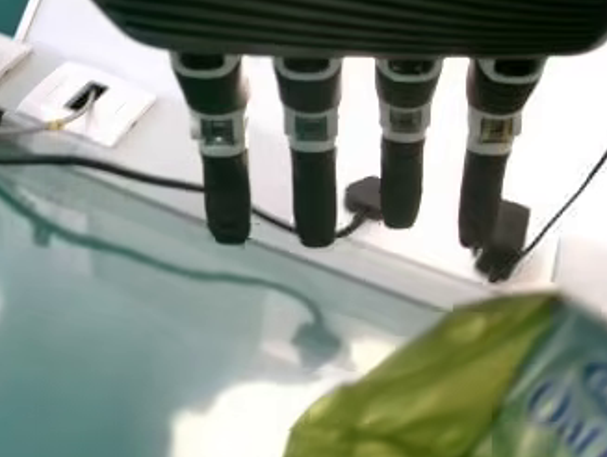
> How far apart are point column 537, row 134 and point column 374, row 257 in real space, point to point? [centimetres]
17.6 centimetres
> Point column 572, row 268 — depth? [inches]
20.4 inches
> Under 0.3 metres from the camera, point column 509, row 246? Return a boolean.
false
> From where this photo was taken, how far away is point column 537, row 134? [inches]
22.5 inches
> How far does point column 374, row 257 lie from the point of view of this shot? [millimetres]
529 millimetres
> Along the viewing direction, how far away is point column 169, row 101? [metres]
0.634 metres
